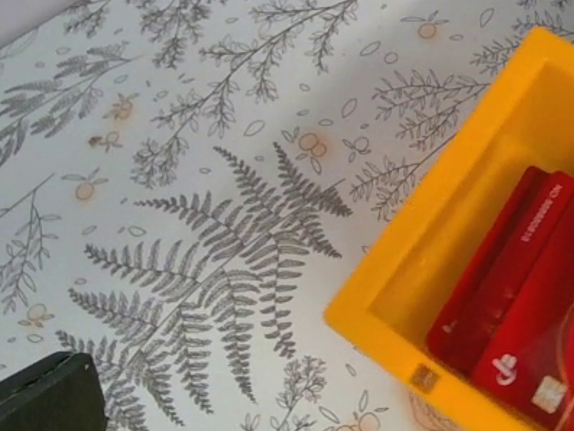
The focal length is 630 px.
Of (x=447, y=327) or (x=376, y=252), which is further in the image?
(x=447, y=327)

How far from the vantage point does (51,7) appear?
334 millimetres

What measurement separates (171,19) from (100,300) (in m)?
0.14

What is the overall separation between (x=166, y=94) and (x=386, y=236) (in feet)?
0.52

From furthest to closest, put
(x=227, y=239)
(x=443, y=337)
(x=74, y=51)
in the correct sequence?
(x=74, y=51)
(x=227, y=239)
(x=443, y=337)

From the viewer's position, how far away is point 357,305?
19.1 centimetres

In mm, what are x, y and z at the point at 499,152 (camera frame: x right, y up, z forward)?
(84, 24, 236)

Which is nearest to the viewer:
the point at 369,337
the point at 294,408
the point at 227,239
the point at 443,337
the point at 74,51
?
the point at 369,337

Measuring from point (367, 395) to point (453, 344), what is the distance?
0.04 meters

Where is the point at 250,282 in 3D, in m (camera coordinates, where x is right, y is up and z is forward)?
(-0.014, -0.028, 0.276)

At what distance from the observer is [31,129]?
0.32 metres

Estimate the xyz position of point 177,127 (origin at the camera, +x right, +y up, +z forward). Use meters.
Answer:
(-0.050, 0.042, 0.303)

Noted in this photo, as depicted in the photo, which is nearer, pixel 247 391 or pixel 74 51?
pixel 247 391

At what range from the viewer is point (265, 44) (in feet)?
1.00

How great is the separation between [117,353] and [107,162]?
0.09 m

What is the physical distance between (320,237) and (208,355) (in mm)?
66

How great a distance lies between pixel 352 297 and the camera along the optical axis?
192mm

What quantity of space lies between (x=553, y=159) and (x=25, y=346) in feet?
0.77

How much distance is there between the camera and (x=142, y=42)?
319 mm

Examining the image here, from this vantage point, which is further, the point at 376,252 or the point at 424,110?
the point at 424,110

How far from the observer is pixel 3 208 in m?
0.31

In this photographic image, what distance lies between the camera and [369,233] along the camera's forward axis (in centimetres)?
27.0

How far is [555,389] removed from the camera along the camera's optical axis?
0.723ft
